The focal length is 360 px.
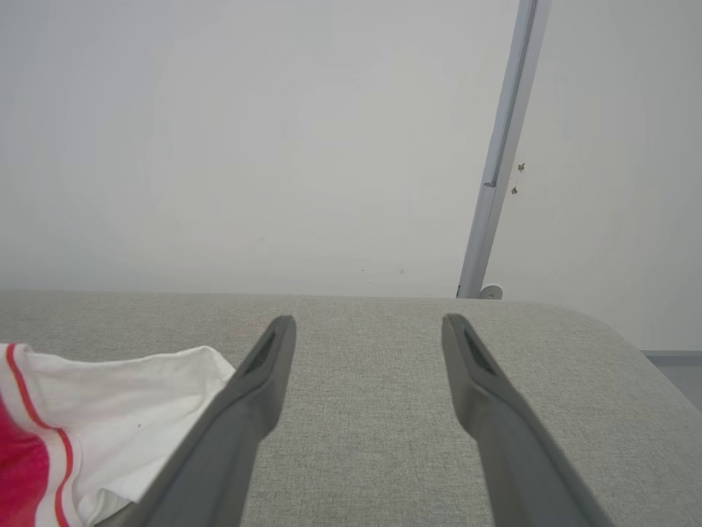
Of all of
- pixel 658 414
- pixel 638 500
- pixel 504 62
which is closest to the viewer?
pixel 638 500

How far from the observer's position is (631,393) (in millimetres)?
308

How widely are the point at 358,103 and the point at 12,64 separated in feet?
1.361

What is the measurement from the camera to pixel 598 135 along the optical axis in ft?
1.750

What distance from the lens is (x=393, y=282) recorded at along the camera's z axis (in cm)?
57.8

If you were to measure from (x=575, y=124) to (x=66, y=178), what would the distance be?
2.365 feet

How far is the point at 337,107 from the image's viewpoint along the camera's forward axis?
453mm

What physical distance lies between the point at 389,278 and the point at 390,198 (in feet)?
0.431

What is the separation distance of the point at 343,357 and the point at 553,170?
46.5 cm

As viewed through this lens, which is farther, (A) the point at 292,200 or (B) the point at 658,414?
(A) the point at 292,200

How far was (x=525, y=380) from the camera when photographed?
306 mm

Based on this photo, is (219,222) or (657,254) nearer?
(219,222)

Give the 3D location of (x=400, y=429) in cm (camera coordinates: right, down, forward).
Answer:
(3.5, 11.7, 25.5)

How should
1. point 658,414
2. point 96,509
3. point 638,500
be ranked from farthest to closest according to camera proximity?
point 658,414
point 638,500
point 96,509

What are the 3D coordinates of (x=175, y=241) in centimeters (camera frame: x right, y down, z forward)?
(-25.3, -3.2, 52.7)

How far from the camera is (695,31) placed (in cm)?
46.8

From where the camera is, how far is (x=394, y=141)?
475mm

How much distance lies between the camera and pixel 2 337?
322mm

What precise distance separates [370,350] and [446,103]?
32.6 cm

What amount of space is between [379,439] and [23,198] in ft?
1.860

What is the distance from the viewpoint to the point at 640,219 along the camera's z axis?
0.604 metres

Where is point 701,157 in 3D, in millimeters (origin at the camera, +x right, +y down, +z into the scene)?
(576, -175, 555)

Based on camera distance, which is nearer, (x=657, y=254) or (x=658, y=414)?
(x=658, y=414)
